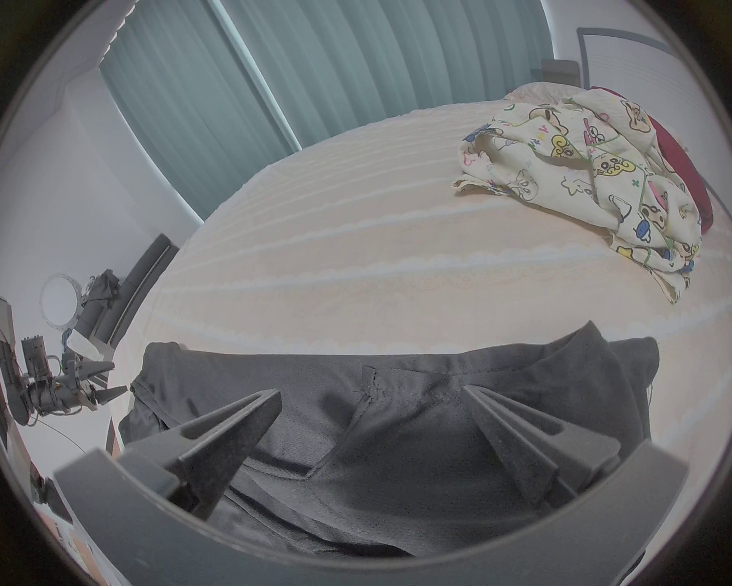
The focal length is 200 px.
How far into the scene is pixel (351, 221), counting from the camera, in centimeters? Estimated at 24.2 cm.
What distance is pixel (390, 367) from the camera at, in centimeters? I'd say 10.8 cm.
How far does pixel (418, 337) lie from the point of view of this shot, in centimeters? It's 12.6 cm away.
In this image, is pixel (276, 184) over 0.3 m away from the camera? Yes
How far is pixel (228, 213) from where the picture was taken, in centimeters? Roughly 63.0 cm.
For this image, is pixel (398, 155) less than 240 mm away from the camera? No
